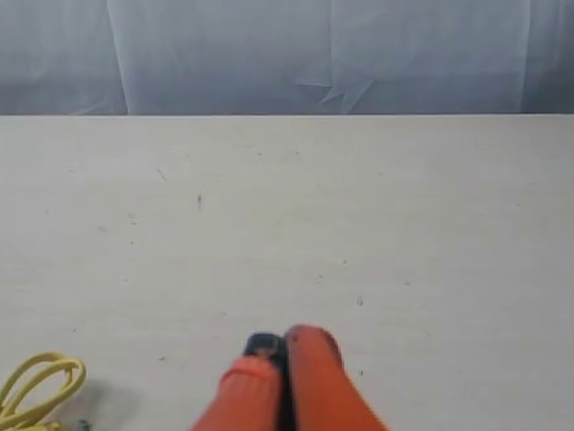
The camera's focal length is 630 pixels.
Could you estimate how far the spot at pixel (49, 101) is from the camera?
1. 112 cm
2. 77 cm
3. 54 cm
2.
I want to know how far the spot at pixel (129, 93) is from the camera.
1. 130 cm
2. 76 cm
2.
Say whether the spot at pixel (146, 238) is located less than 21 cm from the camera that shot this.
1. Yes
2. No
2.
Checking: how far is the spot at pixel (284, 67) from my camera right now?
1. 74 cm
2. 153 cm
1.
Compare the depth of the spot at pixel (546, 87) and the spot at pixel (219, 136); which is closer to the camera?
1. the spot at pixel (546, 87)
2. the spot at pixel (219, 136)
2.
